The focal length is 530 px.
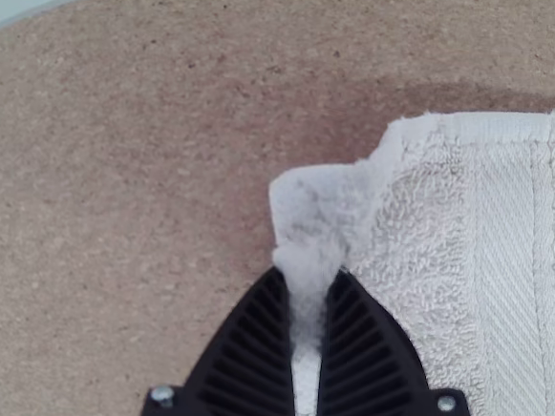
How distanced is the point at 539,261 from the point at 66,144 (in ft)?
0.417

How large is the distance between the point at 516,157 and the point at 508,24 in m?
0.037

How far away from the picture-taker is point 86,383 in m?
0.125

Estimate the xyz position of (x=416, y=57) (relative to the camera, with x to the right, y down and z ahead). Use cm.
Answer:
(3.4, -3.7, 12.1)

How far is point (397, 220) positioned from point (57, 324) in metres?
0.092

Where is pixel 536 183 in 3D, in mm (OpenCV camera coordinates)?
(68, -7, 124)

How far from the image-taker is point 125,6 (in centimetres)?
12.0

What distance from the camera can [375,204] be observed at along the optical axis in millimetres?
125

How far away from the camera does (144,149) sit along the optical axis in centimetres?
12.2

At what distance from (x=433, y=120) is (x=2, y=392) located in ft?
0.466

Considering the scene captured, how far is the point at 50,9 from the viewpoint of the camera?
4.72 inches

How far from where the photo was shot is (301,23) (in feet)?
0.397

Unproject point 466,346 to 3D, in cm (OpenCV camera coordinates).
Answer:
(4.9, 3.6, 12.7)

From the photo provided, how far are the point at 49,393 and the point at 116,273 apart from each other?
4.3 centimetres

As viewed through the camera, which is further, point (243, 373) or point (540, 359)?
point (540, 359)

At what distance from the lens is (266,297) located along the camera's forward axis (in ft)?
0.396

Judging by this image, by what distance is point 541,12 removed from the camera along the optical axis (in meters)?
0.121

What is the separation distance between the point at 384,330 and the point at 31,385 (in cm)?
9.8

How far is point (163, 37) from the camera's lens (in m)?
0.121
